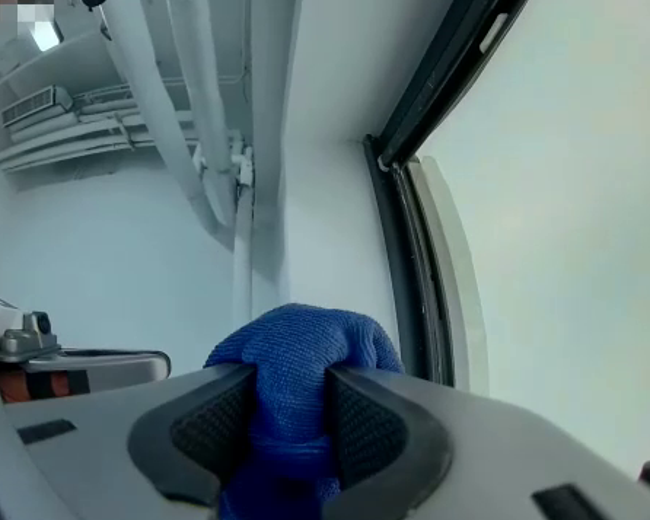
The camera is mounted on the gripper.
Input: How far away from the viewer does the blue cloth near 292,386 sit?
A: 0.06m
B: 0.09m
C: 0.04m
D: 0.13m
Output: B
Input: Determine whether the spot at 247,338 is positioned at a distance of less than 0.039m from the camera.
A: No
B: Yes
Output: A
Input: The spot at 115,209 is how far from the camera?
A: 1.36m
B: 2.34m
Output: A
Input: What's the depth of the spot at 293,115 in this frame?
A: 1.11m
B: 0.25m
C: 0.52m
Output: C
Input: Find the distance between the spot at 114,133 and the camera.
A: 1.18m
B: 2.86m
C: 1.84m
D: 0.76m
Output: A
Input: From the camera, how far is the spot at 181,327?
A: 0.43m
B: 0.74m
C: 1.28m
Output: C
